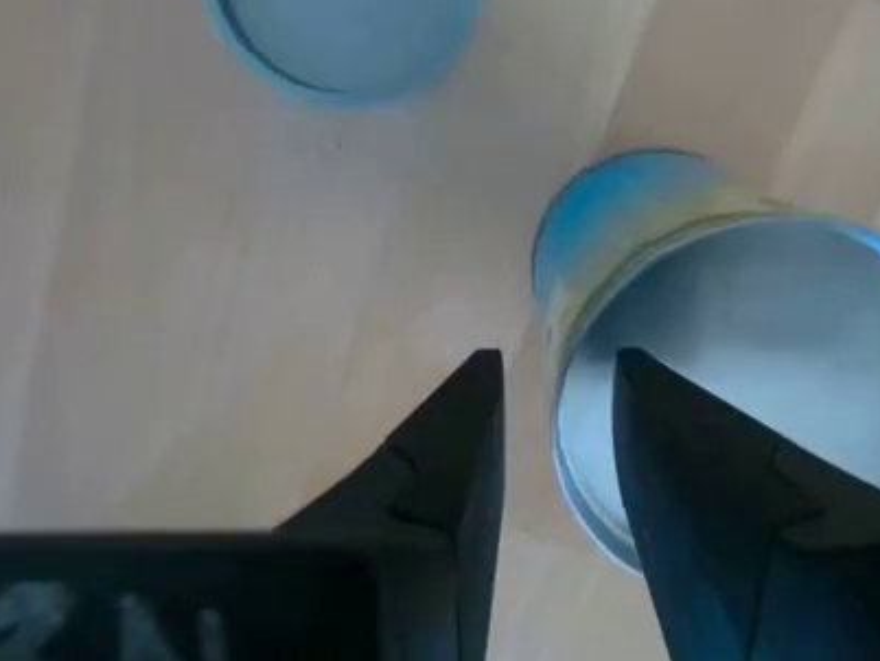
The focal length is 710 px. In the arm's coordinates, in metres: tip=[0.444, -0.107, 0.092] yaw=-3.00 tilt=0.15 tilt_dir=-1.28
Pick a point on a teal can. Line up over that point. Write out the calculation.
Teal can: pixel (758, 381)
Where the gripper would land: (533, 269)
Offset right in the image ≈ 0.037 m
Offset up in the image ≈ -0.005 m
Image right, in the arm's axes = (cos(yaw), sin(yaw)) = (cos(-3.00), sin(-3.00)) = (-0.990, -0.141)
Image up, in the arm's axes = (-sin(yaw), cos(yaw)) = (0.141, -0.990)
Move = offset right × image right + offset up × image up = 0.037 × (-0.990, -0.141) + (-0.005) × (0.141, -0.990) = (-0.037, 0.000) m
New position = tip + move = (0.444, -0.107) + (-0.037, 0.000) = (0.407, -0.107) m
Distance to move = √((-0.037)² + 0.000²) = 0.037 m
Lined up before the move (within 0.02 m)? 0.037 ≥ 0.02, so no
